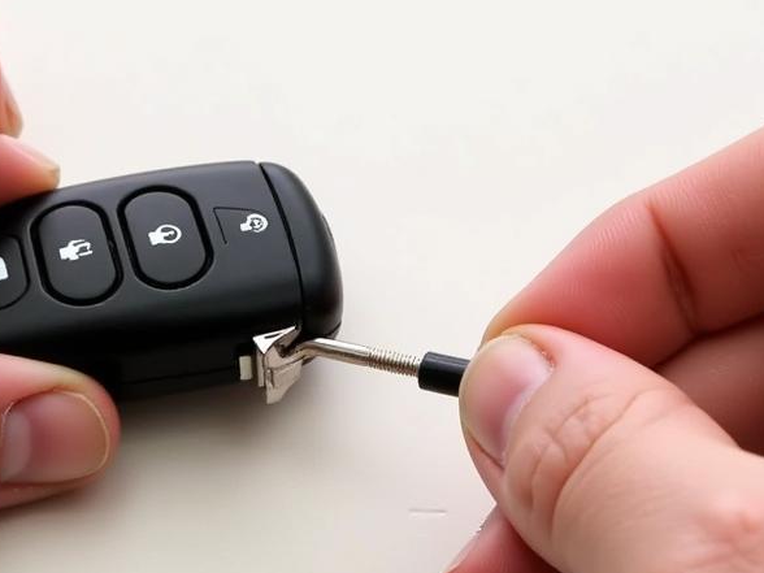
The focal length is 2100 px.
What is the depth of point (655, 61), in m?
0.339
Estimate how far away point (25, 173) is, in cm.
30.8
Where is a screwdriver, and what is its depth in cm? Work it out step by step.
Pixel: (298, 354)
Opposite edges: (255, 356), (465, 370)
Size in pixels = √((465 − 255)² + (370 − 356)²) = 210 px
Actual size ≈ 3.0 cm
Distance = focal length × actual size ÷ size in pixels = 2100 × 3.0 ÷ 210 = 30.0 cm
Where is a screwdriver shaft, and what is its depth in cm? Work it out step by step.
Pixel: (393, 361)
Opposite edges: (294, 346), (463, 377)
Size in pixels = √((463 − 294)² + (377 − 346)²) = 172 px
Actual size ≈ 2.4 cm
Distance = focal length × actual size ÷ size in pixels = 2100 × 2.4 ÷ 172 = 29.3 cm
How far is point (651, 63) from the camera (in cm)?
33.9
